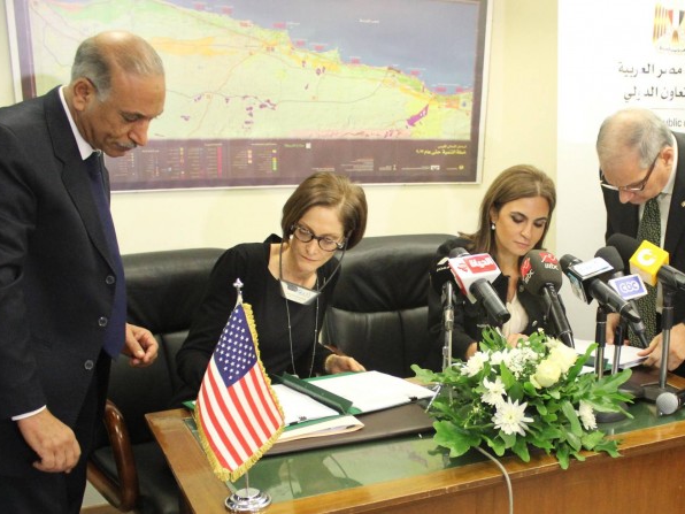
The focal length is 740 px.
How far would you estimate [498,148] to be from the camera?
3.59m

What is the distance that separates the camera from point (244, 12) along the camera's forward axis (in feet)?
9.59

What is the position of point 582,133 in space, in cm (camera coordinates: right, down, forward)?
(107, -55, 327)

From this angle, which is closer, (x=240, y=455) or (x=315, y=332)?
(x=240, y=455)

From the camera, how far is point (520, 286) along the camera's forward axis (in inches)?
101

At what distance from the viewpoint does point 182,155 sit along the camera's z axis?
2.94m

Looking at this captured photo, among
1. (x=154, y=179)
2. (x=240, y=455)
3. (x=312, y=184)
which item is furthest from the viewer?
(x=154, y=179)

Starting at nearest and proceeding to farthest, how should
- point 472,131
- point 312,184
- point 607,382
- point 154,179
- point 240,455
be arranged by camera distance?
1. point 240,455
2. point 607,382
3. point 312,184
4. point 154,179
5. point 472,131

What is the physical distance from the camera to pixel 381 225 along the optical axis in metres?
3.41

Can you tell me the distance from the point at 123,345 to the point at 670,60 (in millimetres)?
2784

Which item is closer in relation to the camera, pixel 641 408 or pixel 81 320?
pixel 81 320

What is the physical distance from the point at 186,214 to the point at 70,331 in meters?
1.39

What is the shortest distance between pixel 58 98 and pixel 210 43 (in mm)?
1316

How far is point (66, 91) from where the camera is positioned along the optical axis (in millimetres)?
1678

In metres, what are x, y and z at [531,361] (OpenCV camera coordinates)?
(0.43, 0.24, 1.68)

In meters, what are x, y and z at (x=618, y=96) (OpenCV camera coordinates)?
(1.24, -0.72, 3.29)

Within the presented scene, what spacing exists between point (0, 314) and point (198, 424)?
0.45 metres

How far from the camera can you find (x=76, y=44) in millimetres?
2691

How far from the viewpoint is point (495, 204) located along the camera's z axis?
2.59 metres

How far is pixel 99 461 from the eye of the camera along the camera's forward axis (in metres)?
2.32

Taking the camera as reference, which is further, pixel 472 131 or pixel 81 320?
pixel 472 131

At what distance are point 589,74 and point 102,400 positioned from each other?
2419 mm

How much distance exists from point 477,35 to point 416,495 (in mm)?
2467
